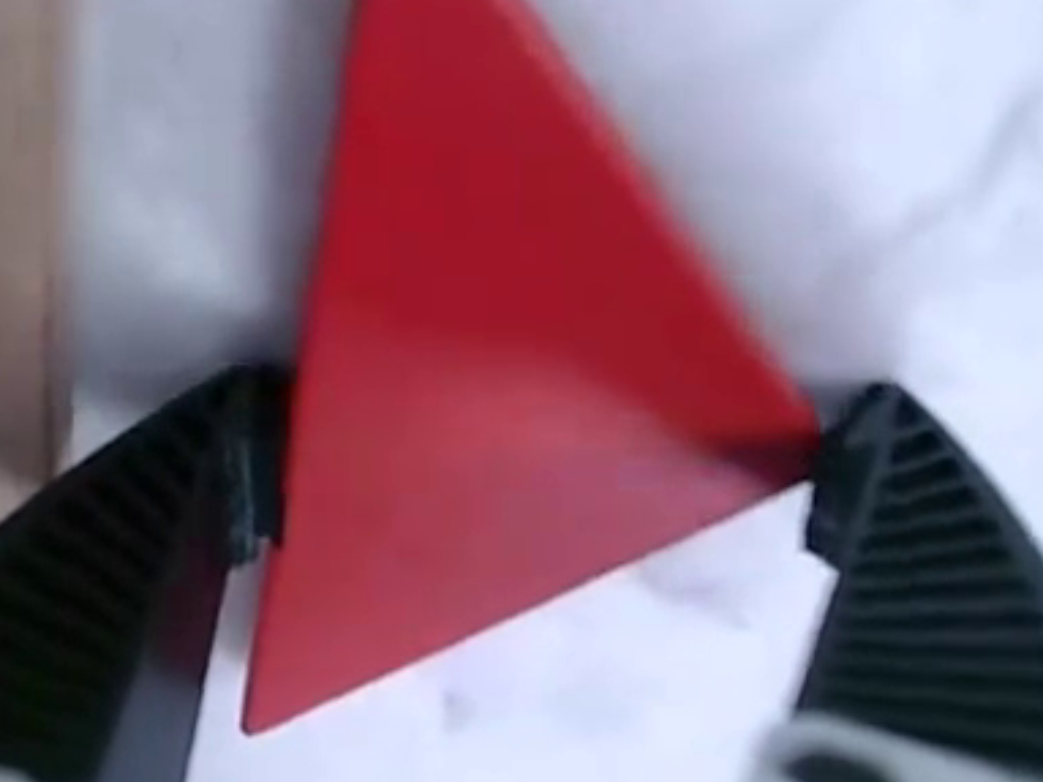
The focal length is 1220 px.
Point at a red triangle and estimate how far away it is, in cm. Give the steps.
Position in the image: (537, 396)
Opposite edges: (314, 285), (766, 357)
Apparent span = sqrt((766 - 314)^2 + (357 - 285)^2) = 458 px
Physical span: about 4.0 cm
Depth = focal length * physical span / apparent span = 1220 * 4.0 / 458 = 10.7 cm
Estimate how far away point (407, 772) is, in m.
0.144
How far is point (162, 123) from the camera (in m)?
0.101
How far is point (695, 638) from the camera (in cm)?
13.0
